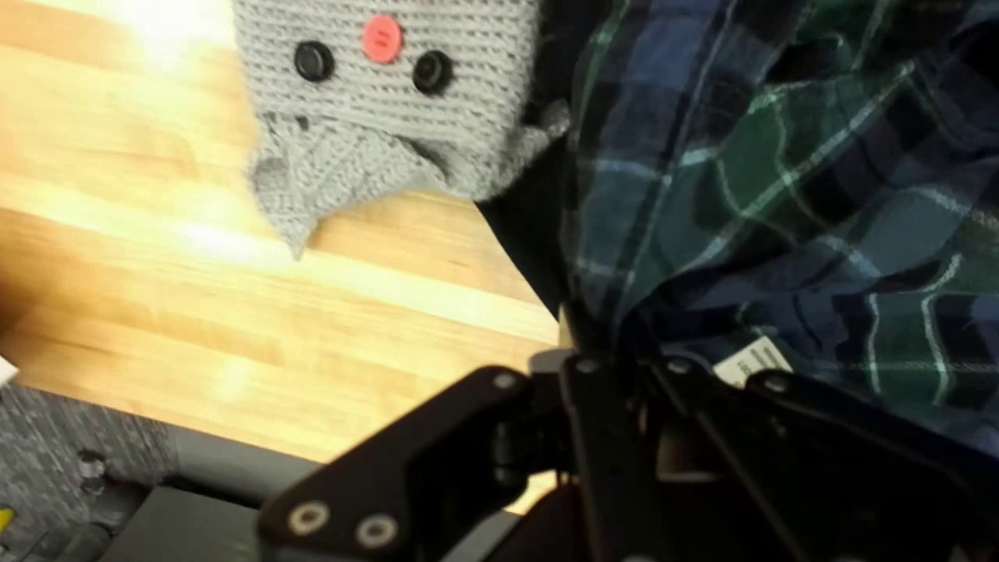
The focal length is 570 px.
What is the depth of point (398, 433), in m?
0.101
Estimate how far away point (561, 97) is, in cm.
26.1
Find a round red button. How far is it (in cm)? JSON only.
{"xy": [383, 32], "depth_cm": 24.9}
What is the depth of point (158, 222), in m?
0.347
